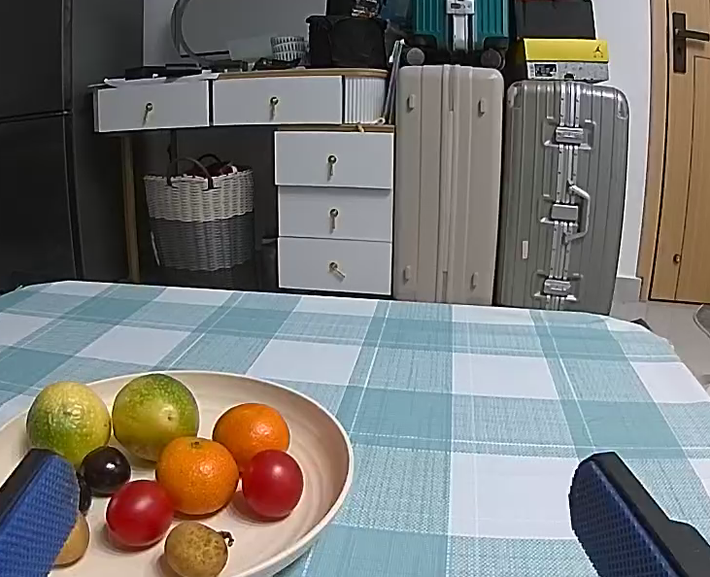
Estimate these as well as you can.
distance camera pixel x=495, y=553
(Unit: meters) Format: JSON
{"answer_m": 0.249}
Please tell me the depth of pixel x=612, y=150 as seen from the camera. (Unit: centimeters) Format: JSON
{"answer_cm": 144.8}
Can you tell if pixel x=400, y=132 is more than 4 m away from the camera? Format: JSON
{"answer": false}
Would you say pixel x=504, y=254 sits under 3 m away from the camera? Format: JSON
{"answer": true}
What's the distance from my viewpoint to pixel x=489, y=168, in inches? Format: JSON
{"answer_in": 61.0}
